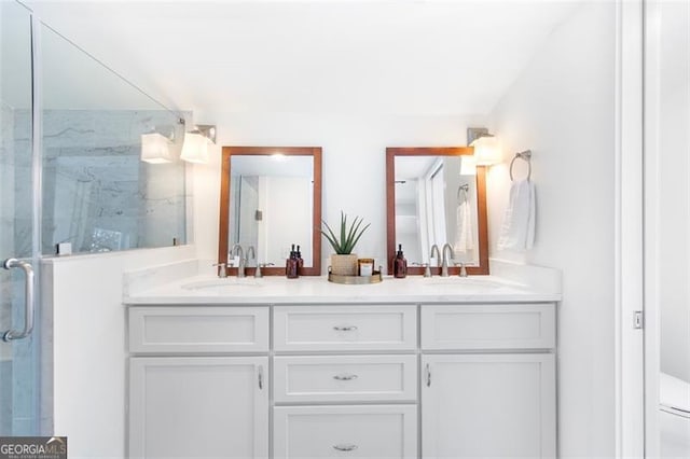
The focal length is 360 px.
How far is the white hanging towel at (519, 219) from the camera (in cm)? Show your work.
Edge pixels: (523, 179), (518, 251)
Physical size ~ 35.0 cm
Size in the image = sqrt((523 - 518)**2 + (251 - 179)**2) = 72 px
Distance from the camera = focal length * physical size / size in the image = 360 * 35.0 / 72 = 175.0 cm
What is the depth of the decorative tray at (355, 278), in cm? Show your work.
Edge pixels: (327, 278), (382, 275)
Physical size ~ 29.7 cm
Size in the image = sqrt((382 - 327)**2 + (278 - 275)**2) = 55 px
Distance from the camera = focal length * physical size / size in the image = 360 * 29.7 / 55 = 194.4 cm
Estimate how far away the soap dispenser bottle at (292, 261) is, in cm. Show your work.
Edge pixels: (292, 244), (292, 278)
Physical size ~ 20.2 cm
Size in the image = 278 - 244 = 34 px
Distance from the camera = focal length * physical size / size in the image = 360 * 20.2 / 34 = 213.9 cm
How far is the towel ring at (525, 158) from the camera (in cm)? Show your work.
Edge pixels: (526, 149), (526, 180)
Physical size ~ 15.2 cm
Size in the image = 180 - 149 = 31 px
Distance from the camera = focal length * physical size / size in the image = 360 * 15.2 / 31 = 176.5 cm
